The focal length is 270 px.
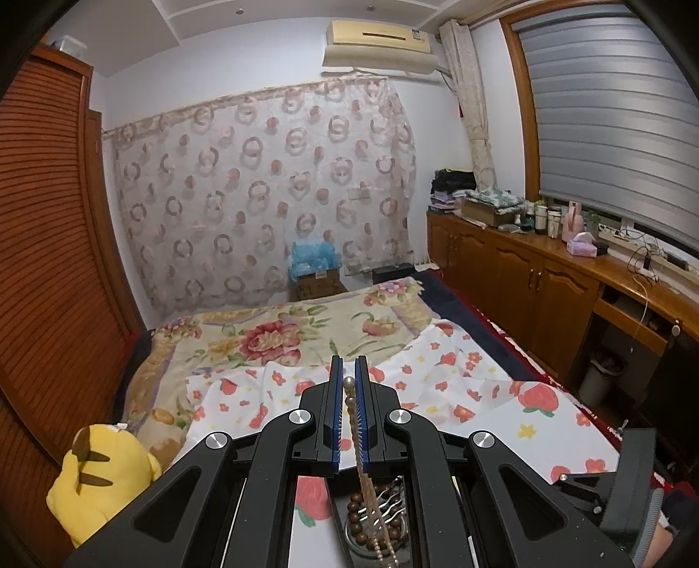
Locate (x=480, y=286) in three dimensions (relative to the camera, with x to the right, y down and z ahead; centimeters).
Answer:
(90.5, -7.2, 169.3)

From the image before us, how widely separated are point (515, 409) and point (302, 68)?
7.280 feet

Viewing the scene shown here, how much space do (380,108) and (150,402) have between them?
2.232 meters

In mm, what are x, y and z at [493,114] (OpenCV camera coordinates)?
(1104, -1395, 1473)

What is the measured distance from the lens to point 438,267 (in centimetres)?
219.3

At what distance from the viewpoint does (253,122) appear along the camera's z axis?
1.501m

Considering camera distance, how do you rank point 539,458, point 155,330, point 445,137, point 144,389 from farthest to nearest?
point 445,137 → point 155,330 → point 144,389 → point 539,458

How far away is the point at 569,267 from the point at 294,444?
4.604 feet

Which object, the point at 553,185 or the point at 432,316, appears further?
the point at 553,185

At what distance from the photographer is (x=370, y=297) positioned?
1.314 m

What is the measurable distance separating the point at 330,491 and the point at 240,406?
0.598m

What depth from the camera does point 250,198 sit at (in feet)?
5.659

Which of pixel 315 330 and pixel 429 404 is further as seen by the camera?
pixel 315 330

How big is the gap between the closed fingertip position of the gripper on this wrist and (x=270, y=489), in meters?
0.084

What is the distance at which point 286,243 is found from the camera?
1.940 m

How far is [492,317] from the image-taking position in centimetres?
162.9

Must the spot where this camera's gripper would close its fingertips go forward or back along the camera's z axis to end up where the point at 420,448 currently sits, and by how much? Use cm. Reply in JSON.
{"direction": "back", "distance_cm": 6.6}

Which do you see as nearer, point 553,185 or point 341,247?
point 553,185

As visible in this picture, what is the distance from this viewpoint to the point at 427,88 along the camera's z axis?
1663 mm

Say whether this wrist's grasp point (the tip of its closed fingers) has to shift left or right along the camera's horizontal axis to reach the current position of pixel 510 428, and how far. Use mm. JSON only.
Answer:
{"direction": "right", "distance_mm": 241}

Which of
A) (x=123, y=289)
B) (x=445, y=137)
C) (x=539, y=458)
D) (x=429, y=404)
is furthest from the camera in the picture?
(x=445, y=137)

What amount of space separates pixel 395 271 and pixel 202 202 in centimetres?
154.6

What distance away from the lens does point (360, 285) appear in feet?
7.214

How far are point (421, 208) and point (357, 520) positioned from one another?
2203 millimetres

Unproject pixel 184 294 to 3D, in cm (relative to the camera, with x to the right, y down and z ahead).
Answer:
(-129.6, -2.0, 183.6)

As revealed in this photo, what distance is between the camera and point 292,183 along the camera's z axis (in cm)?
177.4

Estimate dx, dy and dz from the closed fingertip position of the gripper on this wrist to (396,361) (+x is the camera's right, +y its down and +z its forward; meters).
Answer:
(0.155, 0.174, 0.722)
